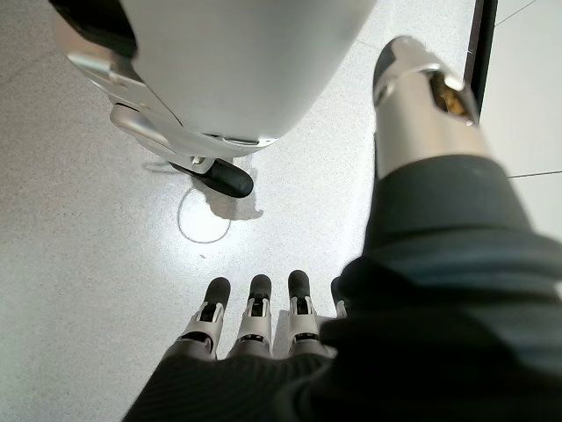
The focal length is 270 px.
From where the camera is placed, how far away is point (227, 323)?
574 mm

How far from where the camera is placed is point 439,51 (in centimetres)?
61.9

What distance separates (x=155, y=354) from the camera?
1.811 ft

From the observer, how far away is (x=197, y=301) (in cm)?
56.1
